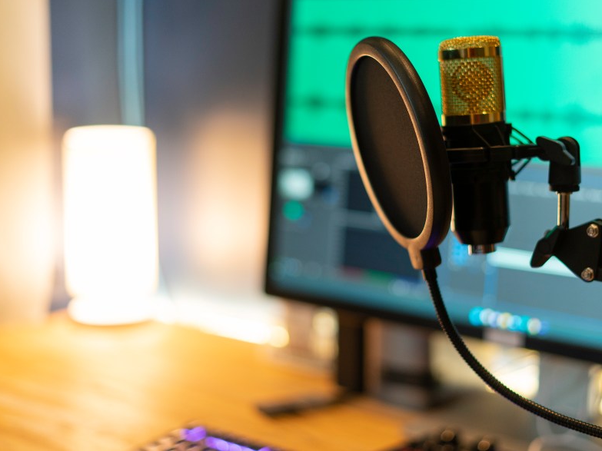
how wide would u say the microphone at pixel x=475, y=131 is 4.6 cm or so.
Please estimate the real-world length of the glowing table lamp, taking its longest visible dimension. Maybe 26.2 cm.
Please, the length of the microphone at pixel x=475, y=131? Looks like 15.3 cm.
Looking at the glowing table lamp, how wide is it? About 12.0 cm.
